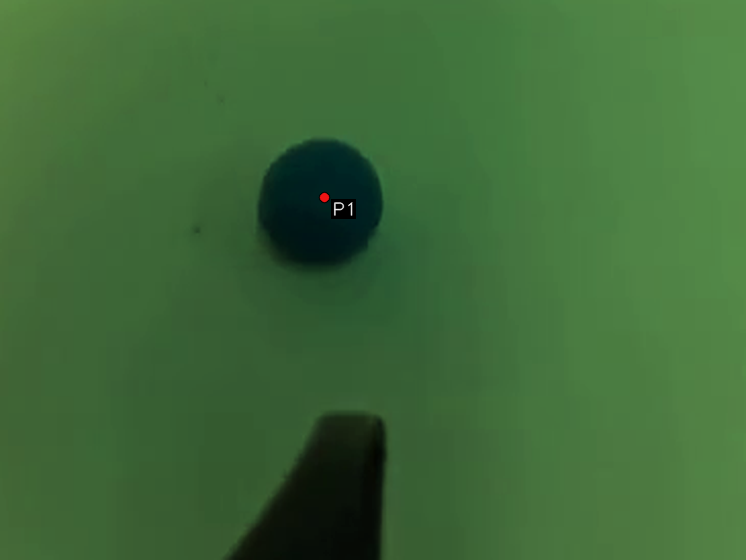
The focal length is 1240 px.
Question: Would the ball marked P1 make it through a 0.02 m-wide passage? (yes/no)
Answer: no

